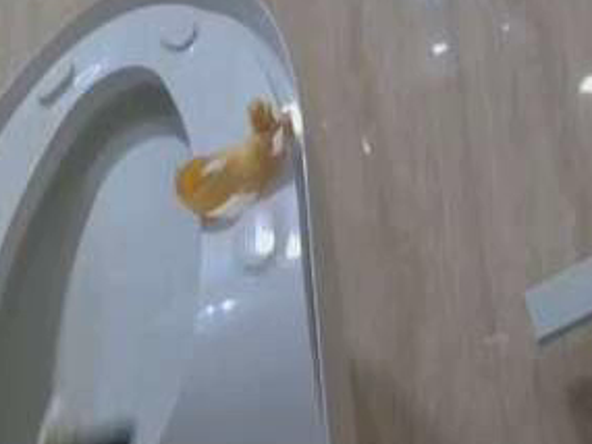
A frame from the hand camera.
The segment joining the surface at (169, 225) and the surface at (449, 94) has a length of 35 cm.
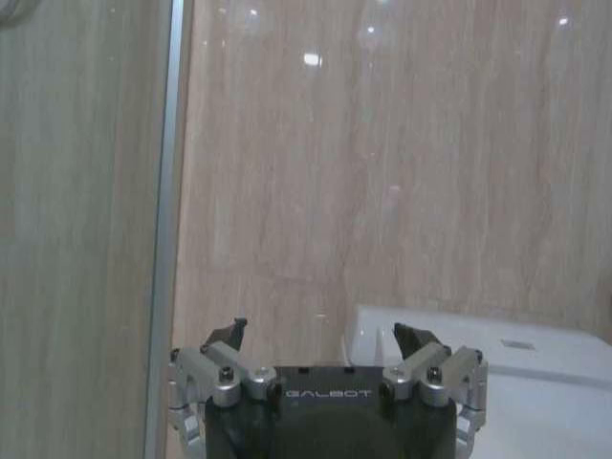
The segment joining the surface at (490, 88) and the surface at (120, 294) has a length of 84 cm.
